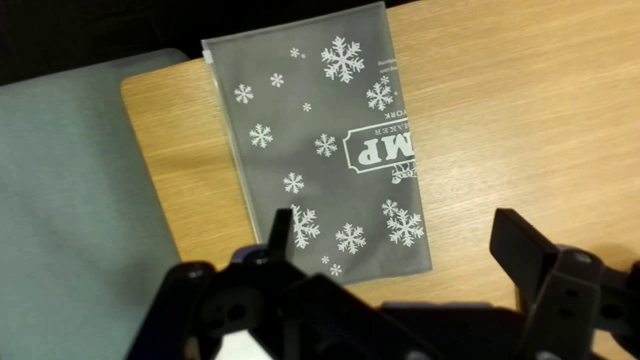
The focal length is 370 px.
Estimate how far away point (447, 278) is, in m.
0.410
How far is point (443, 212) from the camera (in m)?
0.395
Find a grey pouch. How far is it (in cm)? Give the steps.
Position in the image: (307, 79)
Edges: (292, 23), (348, 282)
Size in the image = sqrt((348 - 292)^2 + (282 - 23)^2) = 265 px
True size ≈ 26.7 cm
Distance from the camera = focal length * true size / size in the image = 370 * 26.7 / 265 = 37.3 cm
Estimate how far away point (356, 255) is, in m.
0.386
